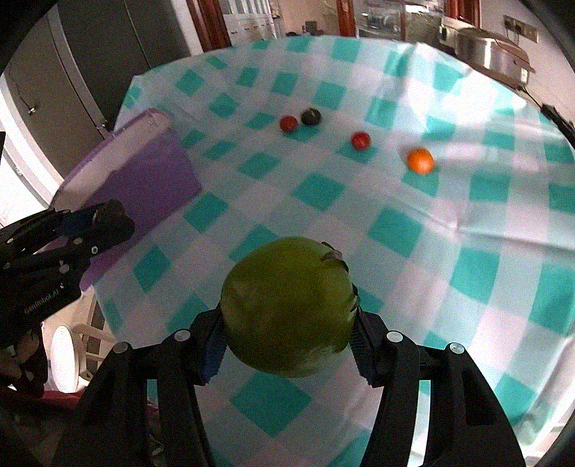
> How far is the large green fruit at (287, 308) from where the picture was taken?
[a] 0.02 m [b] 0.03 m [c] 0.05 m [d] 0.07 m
d
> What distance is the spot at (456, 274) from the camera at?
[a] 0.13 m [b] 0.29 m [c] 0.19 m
c
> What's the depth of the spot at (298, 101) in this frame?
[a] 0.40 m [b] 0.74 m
a
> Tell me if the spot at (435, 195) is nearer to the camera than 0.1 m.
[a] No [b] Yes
a
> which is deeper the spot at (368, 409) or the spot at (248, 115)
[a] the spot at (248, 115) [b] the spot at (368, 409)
a
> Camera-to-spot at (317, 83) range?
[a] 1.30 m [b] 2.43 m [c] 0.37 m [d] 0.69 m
c
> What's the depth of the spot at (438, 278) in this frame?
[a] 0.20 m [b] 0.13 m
a
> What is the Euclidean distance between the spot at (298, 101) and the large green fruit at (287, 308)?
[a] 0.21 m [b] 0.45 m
b
